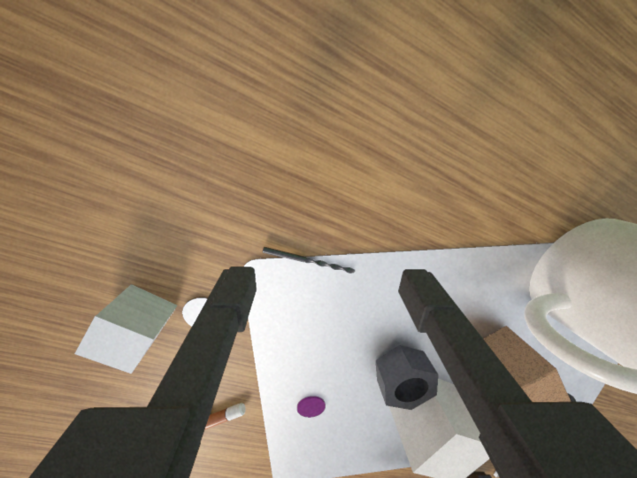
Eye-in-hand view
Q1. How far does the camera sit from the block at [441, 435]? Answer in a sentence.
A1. Seen from the camera, the block at [441, 435] lies at a depth of 161 millimeters.

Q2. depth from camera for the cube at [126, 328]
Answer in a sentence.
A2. The z-distance from the camera to the cube at [126, 328] is 121 millimeters.

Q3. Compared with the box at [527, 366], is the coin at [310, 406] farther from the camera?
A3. Yes

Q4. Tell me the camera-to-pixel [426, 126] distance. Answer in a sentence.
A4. The distance from the camera to pixel [426, 126] is 126 millimeters.

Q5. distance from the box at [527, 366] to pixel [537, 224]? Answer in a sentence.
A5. As the crow flies, the box at [527, 366] to pixel [537, 224] is 94 millimeters.

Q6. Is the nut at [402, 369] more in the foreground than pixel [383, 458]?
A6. Yes

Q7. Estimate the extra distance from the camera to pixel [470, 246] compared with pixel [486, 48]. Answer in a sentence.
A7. The extra depth of pixel [470, 246] over pixel [486, 48] is 41 millimeters.

